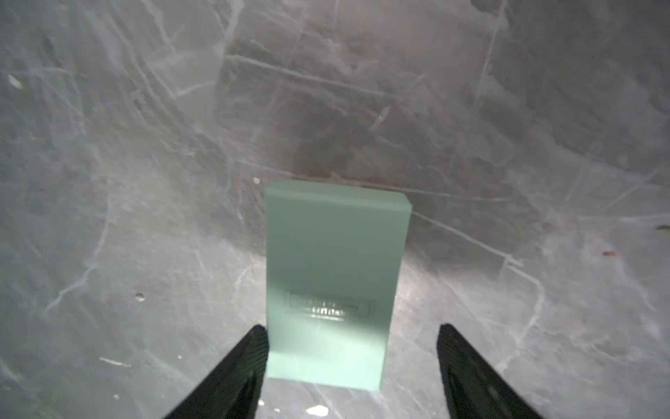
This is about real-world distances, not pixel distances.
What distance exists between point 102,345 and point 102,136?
11.6 centimetres

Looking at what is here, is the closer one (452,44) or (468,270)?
(452,44)

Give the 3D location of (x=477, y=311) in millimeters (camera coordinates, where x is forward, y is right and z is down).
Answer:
(122, 68, 52)

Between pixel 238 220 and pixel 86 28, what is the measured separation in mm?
91

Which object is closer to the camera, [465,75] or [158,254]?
[465,75]

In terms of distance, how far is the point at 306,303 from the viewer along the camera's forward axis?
90mm

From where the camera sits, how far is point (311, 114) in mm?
99

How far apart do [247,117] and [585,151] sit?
143mm

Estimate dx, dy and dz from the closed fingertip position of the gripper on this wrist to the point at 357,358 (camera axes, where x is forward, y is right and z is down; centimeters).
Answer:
(0.1, 0.4, 0.8)

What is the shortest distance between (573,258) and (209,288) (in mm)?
182

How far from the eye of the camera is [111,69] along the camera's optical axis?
0.098 metres

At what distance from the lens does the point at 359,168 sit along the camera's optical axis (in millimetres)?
104

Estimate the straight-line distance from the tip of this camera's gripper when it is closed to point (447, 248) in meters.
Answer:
0.061

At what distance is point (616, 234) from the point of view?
0.108 meters

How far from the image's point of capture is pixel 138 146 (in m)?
0.106

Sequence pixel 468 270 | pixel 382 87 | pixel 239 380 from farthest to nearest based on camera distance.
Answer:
1. pixel 468 270
2. pixel 382 87
3. pixel 239 380

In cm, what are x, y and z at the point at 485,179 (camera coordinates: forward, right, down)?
(10.4, 6.2, -1.0)

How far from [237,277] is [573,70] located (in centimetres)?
17.0

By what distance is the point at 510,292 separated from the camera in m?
0.118

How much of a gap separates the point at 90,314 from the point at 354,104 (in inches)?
7.10

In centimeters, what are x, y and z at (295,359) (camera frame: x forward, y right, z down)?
(9.8, -2.0, 6.0)

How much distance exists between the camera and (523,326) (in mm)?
123

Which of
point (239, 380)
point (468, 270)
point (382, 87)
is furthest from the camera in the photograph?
point (468, 270)

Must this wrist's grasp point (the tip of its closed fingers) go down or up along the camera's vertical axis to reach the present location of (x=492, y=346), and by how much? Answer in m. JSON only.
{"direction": "down", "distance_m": 0.021}

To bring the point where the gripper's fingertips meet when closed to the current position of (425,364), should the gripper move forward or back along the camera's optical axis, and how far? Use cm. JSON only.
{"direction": "forward", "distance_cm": 3.7}

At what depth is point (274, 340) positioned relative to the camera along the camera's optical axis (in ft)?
0.313

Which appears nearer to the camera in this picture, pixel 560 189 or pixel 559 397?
pixel 560 189
